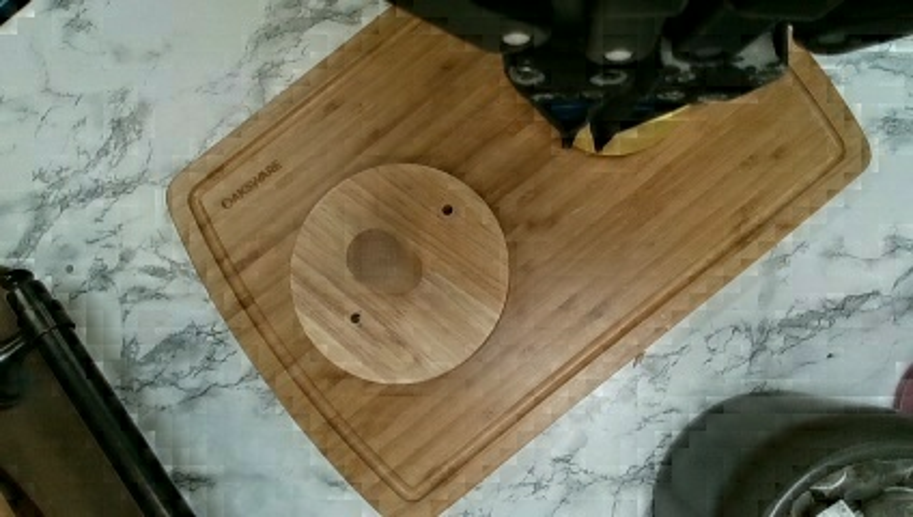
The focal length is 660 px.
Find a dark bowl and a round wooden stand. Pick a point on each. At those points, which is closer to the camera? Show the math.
Dark bowl: at (743, 446), depth ≈ 32.8 cm
Round wooden stand: at (399, 272), depth ≈ 38.0 cm
Comparison: 32.8 < 38.0
Answer: dark bowl
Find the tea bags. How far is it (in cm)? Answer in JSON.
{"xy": [860, 490], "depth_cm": 29.5}
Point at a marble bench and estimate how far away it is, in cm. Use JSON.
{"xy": [97, 119], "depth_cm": 50.1}
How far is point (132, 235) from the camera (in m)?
0.486
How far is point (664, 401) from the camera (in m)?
0.442
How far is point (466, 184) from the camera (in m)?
0.452
